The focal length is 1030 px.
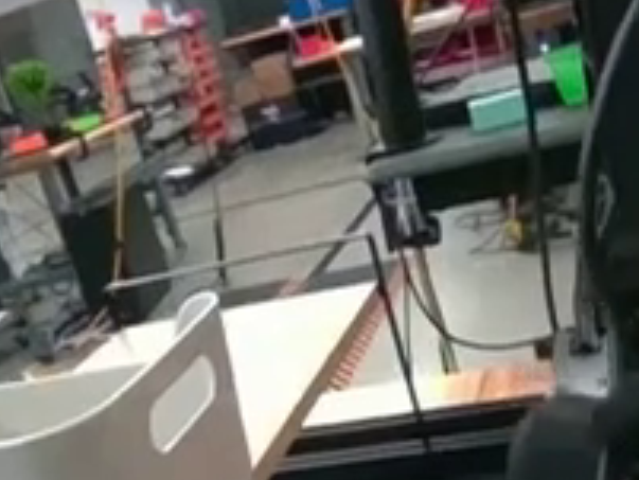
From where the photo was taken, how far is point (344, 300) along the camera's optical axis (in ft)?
2.165

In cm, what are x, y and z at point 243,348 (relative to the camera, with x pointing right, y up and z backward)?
(-4.6, -6.5, -60.7)

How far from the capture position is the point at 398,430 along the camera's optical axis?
2.467 feet

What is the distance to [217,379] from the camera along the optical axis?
39.2 centimetres

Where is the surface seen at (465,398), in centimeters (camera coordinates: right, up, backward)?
(10.8, -12.0, -76.6)

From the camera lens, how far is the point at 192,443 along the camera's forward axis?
14.26 inches

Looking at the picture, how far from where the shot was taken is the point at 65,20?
4801 mm

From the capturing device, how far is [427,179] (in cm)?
109.9

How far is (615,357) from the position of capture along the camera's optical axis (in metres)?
0.671

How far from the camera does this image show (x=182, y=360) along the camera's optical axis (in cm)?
36.7

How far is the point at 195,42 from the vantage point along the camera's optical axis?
466.4cm
